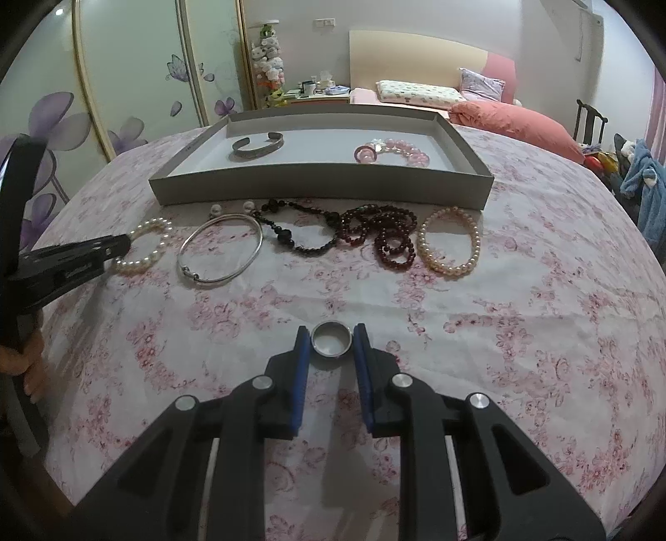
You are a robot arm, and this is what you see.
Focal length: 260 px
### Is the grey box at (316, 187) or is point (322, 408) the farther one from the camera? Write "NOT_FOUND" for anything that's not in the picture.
the grey box at (316, 187)

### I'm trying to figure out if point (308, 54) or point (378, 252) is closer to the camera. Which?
point (378, 252)

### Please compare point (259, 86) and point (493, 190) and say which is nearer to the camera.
point (493, 190)

